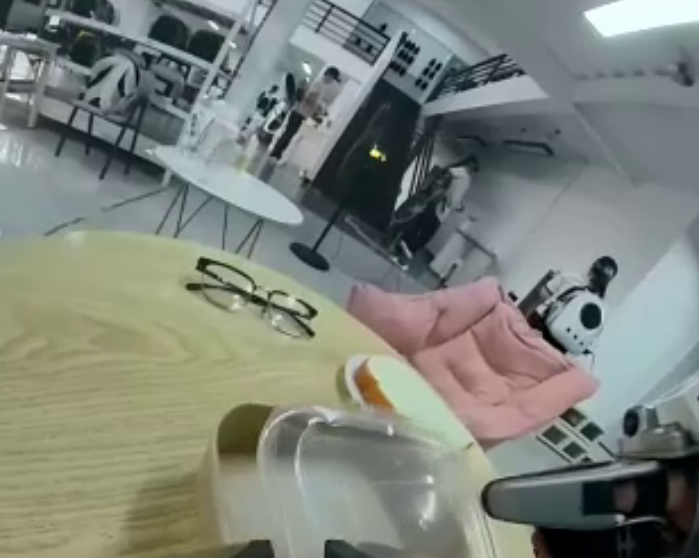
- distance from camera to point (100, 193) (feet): 6.4
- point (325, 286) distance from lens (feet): 9.6
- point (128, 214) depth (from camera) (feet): 6.3
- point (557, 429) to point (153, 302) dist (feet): 13.1
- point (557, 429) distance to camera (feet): 10.3
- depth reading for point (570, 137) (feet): 13.6
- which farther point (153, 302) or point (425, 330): point (425, 330)
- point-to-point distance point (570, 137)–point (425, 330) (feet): 14.0
